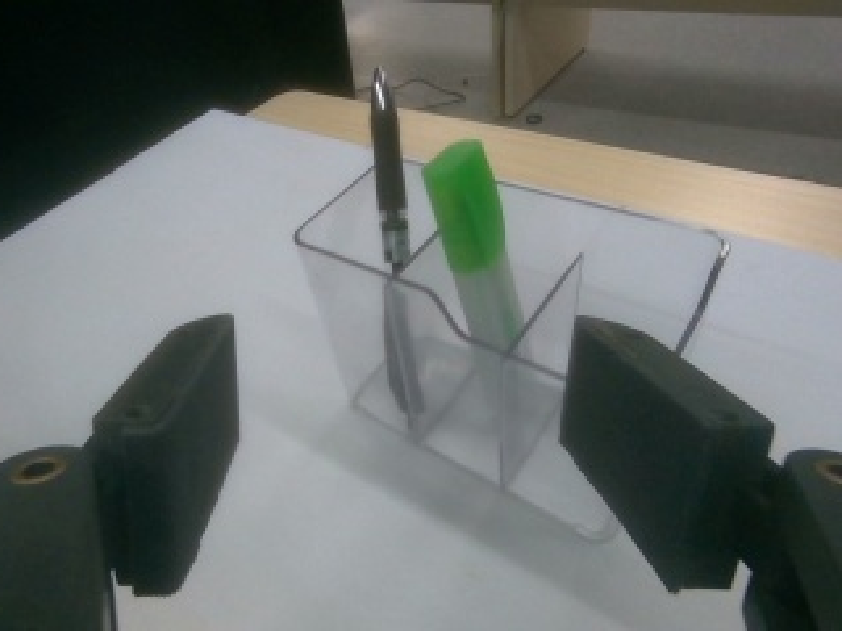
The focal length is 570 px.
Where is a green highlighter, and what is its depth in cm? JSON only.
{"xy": [459, 182], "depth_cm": 18.6}
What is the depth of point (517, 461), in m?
0.216
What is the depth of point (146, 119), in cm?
113.1
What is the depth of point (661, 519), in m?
0.076
